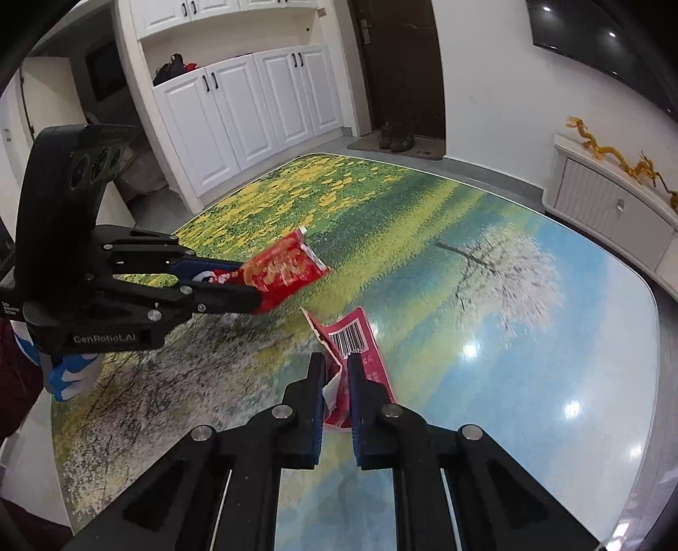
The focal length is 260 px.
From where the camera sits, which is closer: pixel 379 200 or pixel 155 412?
pixel 155 412

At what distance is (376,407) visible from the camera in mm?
84

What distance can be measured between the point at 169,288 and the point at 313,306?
10.3cm

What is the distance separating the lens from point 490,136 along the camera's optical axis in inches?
37.53

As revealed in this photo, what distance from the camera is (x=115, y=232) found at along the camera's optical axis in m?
0.136

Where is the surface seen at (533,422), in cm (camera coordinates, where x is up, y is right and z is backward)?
(-7.2, 11.3, -10.3)

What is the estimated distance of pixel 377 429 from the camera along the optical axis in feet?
0.245

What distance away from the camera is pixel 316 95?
1650mm

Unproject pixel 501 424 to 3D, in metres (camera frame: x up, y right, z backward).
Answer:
(-0.070, 0.091, -0.109)

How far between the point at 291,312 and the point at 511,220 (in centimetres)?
23.1

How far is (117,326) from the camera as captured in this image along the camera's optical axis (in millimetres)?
81

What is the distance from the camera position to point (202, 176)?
1410 mm

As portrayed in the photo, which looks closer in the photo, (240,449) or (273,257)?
(240,449)

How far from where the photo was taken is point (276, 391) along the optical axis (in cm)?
15.1

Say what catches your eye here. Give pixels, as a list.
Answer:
- torn pink carton (360,352)

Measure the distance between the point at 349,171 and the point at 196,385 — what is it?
325 millimetres

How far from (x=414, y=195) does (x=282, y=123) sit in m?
1.836

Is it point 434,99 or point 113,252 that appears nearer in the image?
point 113,252
